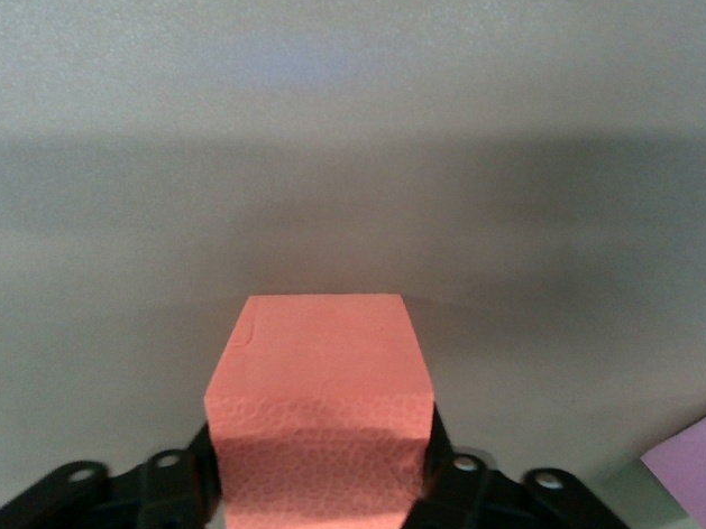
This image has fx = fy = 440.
The z-distance from the camera to the surface at [596, 25] is 13 centimeters.
The Euclidean distance from the surface at [599, 485] to the surface at [596, 25] measures 20 centimeters.
The distance from the camera to the surface at [346, 215] is 15 centimeters.
From the lens, the surface at [348, 372] is about 12 centimeters away.
